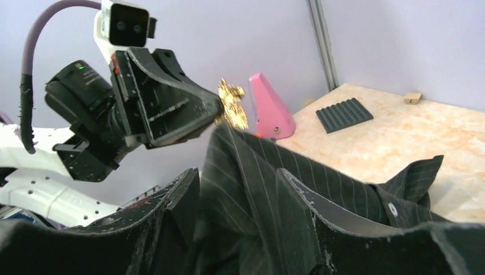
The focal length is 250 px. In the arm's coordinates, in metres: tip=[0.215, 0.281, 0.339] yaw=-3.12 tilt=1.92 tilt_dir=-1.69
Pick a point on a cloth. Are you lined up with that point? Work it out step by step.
Cloth: at (245, 160)
Spot straight below the gripper: (248, 199)
Gap right in the image ~ 0.003 m
Gap up in the image ~ 0.023 m
Image right, in the arm's axes = (cos(yaw), sin(yaw)) = (cos(-3.12), sin(-3.12)) = (-1.000, -0.022)
Image up, in the arm's axes = (-sin(yaw), cos(yaw)) = (0.022, -1.000)
Move = gap right * image right + gap up * image up = 0.003 * (-1.000, -0.022) + 0.023 * (0.022, -1.000) = (-0.002, -0.023) m
New position = tip + move = (0.215, 0.281) + (-0.002, -0.023) = (0.213, 0.258) m
Length of the move = sqrt((-0.002)**2 + (-0.023)**2) = 0.023 m
Lined up (within 0.02 m)? 0.023 >= 0.02, so no
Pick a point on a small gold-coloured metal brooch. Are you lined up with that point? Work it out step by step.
Small gold-coloured metal brooch: at (231, 93)
Spot straight below the gripper: (248, 199)
Gap right in the image ~ 0.007 m, ignoring height (the point only appears left of the landing spot because of the viewpoint)
Gap up in the image ~ 0.060 m
Image right, in the arm's axes = (cos(yaw), sin(yaw)) = (cos(-3.12), sin(-3.12)) = (-1.000, -0.022)
Image up, in the arm's axes = (-sin(yaw), cos(yaw)) = (0.022, -1.000)
Move = gap right * image right + gap up * image up = 0.007 * (-1.000, -0.022) + 0.060 * (0.022, -1.000) = (-0.006, -0.060) m
New position = tip + move = (0.215, 0.281) + (-0.006, -0.060) = (0.209, 0.221) m
Length of the move = sqrt((-0.006)**2 + (-0.060)**2) = 0.060 m
Lined up (within 0.02 m)? 0.060 >= 0.02, so no
